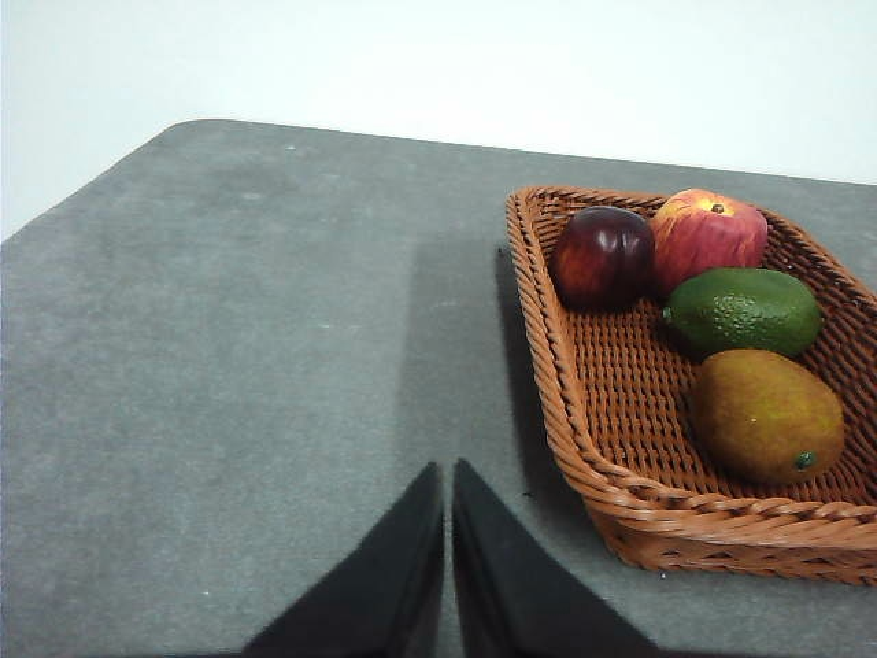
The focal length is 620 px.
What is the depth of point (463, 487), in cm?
10.8
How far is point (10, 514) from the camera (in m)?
0.239
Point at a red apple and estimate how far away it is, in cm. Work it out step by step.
Pixel: (705, 229)
Endpoints: (655, 249), (760, 215)
Span in the image = √((760 − 655)² + (249 − 215)²) = 110 px
Physical span ≈ 6.4 cm
Depth = focal length × physical span / span in the image = 620 × 6.4 / 110 = 36.1 cm
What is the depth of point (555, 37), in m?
0.643
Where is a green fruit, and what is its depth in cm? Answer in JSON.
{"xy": [726, 307], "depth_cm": 32.9}
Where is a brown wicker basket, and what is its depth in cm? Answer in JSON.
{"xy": [613, 380], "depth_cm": 33.6}
